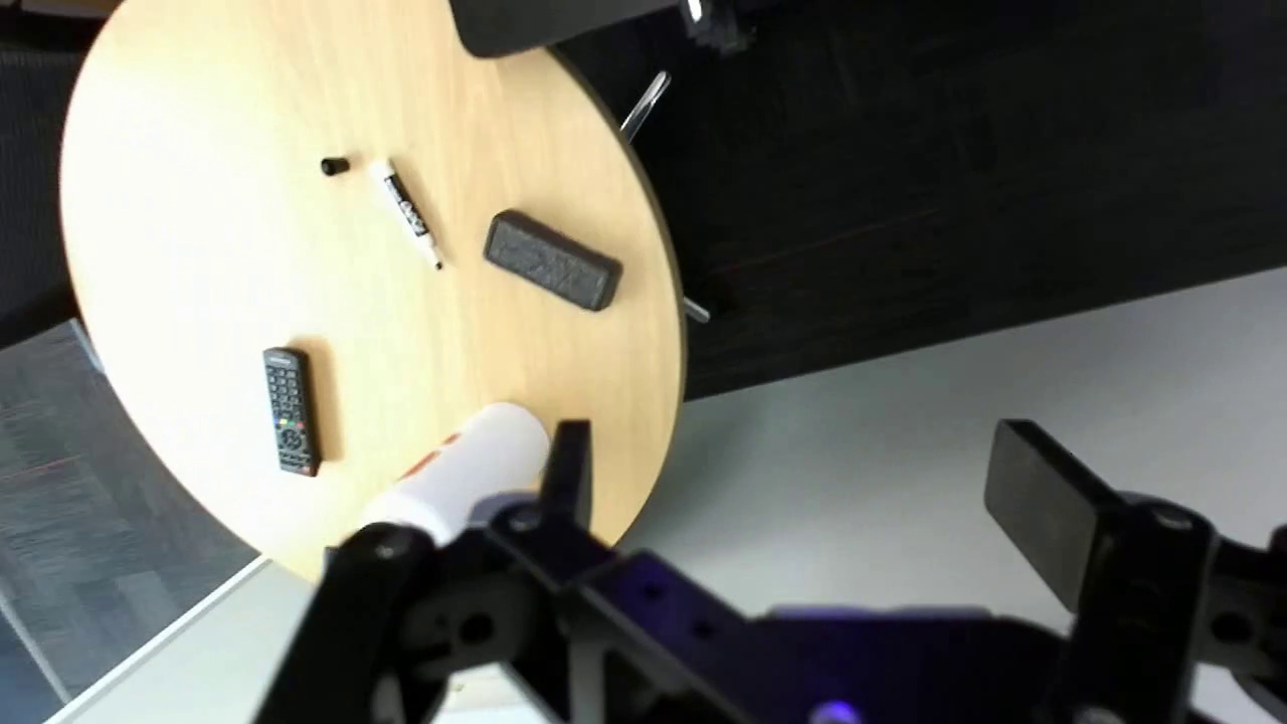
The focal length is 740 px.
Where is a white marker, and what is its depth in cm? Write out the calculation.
Position in the image: (382, 169)
Edge pixels: (375, 160), (442, 267)
Apparent size = sqrt((442 - 375)**2 + (267 - 160)**2) = 126 px
Actual size ~ 11.9 cm
Distance = focal length * actual size / apparent size = 740 * 11.9 / 126 = 69.9 cm
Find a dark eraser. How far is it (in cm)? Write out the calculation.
Position in the image: (529, 249)
Edge pixels: (489, 229), (615, 291)
Apparent size = sqrt((615 - 489)**2 + (291 - 229)**2) = 140 px
Actual size ~ 13.0 cm
Distance = focal length * actual size / apparent size = 740 * 13.0 / 140 = 68.7 cm
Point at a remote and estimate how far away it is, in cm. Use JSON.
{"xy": [284, 360], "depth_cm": 81.8}
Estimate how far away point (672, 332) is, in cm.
69.9
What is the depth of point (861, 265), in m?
1.38
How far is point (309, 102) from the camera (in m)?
0.72
